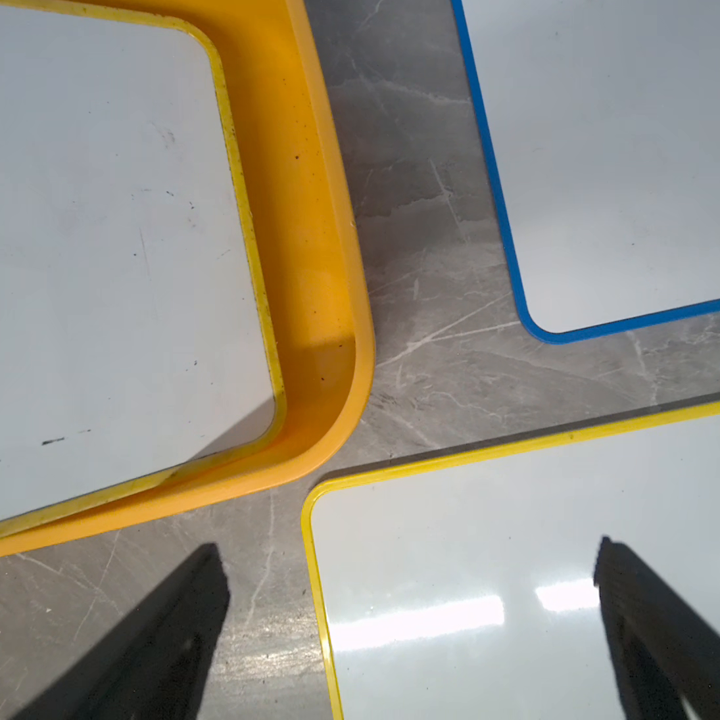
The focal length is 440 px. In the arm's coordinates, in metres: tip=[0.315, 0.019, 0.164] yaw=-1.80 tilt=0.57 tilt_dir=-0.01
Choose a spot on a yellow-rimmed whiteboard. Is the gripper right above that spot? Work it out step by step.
Yellow-rimmed whiteboard: at (37, 348)
Spot straight below the gripper: (453, 441)
Error right in the image ~ -0.150 m
Error up in the image ~ 0.045 m
Image right, in the arm's axes = (cos(yaw), sin(yaw)) = (cos(-1.80), sin(-1.80)) = (-0.227, -0.974)
Image up, in the arm's axes = (-sin(yaw), cos(yaw)) = (0.974, -0.227)
Move = error right * image right + error up * image up = -0.150 * (-0.227, -0.974) + 0.045 * (0.974, -0.227) = (0.078, 0.136) m
New position = tip + move = (0.315, 0.019) + (0.078, 0.136) = (0.393, 0.155) m
Distance to move = sqrt(0.078**2 + 0.136**2) = 0.157 m
Lined up (within 0.02 m)? 0.157 >= 0.02, so no
